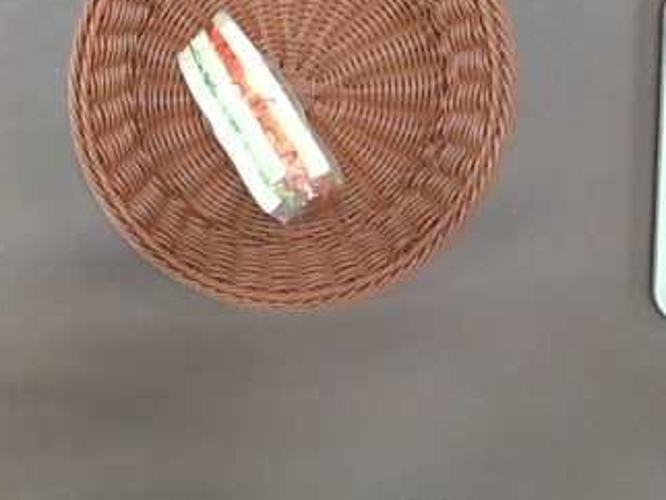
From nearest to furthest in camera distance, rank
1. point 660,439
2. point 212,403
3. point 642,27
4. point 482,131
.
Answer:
point 482,131, point 642,27, point 212,403, point 660,439

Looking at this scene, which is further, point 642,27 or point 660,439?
point 660,439

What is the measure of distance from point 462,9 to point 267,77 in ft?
0.455

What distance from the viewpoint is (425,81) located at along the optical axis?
1.889 ft

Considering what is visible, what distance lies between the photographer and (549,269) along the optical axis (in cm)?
63.2

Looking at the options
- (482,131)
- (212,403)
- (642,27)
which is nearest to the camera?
(482,131)

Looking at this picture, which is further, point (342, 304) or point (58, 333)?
point (58, 333)

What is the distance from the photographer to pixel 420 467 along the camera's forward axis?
2.178 ft

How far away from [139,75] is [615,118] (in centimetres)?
34.3

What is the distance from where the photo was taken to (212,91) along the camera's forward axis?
0.508 metres

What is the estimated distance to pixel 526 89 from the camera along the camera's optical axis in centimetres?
59.8

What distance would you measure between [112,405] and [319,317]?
7.13 inches

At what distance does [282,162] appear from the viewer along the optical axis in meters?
0.477

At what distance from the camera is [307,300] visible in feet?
1.850

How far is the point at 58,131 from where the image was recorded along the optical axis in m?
0.572

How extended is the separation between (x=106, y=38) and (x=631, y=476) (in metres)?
0.532

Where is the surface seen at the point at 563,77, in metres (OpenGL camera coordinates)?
(0.162, 0.123, -0.598)

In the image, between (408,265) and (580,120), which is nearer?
(408,265)

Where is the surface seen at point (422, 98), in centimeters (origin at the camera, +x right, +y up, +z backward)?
(6.1, 10.7, -57.9)

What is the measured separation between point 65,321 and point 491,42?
0.369 m

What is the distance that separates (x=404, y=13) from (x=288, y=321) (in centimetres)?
24.1

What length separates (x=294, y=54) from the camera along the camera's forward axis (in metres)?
0.554

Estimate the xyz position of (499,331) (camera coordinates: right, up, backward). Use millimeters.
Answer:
(126, -63, -641)
